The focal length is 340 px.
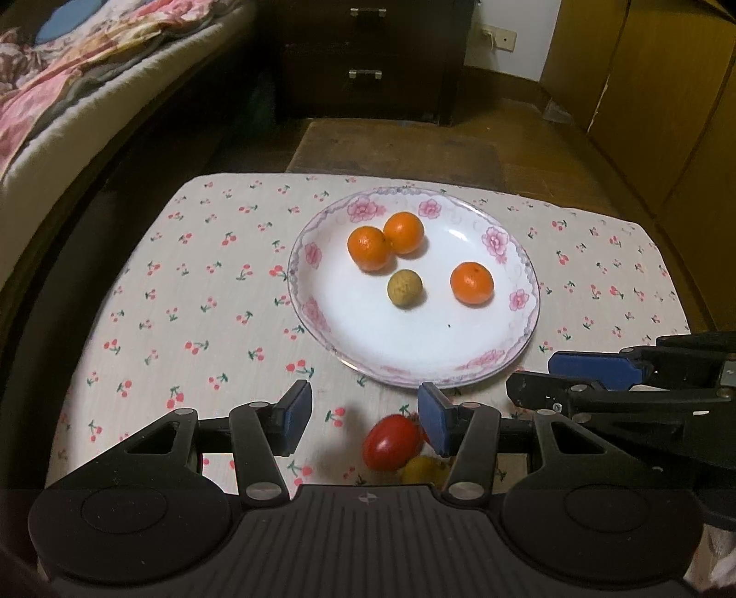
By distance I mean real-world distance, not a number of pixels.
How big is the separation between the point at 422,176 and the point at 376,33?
668 mm

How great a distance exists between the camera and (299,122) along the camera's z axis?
909 mm

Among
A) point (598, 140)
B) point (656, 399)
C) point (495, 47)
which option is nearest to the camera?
point (656, 399)

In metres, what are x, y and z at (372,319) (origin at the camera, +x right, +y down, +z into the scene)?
(0.004, 0.006, 0.249)

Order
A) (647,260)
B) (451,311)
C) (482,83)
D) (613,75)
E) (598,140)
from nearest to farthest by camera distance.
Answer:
(451,311) < (647,260) < (613,75) < (598,140) < (482,83)

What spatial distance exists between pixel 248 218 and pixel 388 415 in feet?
0.744

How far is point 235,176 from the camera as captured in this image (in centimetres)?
35.3

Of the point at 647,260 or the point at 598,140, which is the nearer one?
the point at 647,260

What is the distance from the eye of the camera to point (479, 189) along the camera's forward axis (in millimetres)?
347

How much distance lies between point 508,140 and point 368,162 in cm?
80.4

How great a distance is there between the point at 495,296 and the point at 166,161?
1.482 ft

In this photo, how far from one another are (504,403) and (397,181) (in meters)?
0.246

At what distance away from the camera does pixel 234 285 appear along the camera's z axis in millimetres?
268

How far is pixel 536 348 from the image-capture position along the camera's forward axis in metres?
0.249

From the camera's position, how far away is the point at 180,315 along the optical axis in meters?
0.248

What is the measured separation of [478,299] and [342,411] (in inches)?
5.02

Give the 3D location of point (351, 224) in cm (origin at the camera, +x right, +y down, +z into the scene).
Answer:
(-1.4, -7.3, 28.7)

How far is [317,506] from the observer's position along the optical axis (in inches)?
2.23

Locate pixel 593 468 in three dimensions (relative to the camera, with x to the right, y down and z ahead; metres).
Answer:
(0.050, 0.036, 0.059)

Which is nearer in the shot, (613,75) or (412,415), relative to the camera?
(412,415)

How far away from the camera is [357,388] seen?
22.6 centimetres

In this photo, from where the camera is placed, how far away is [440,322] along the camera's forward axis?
25.1 centimetres

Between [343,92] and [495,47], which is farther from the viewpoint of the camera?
[495,47]
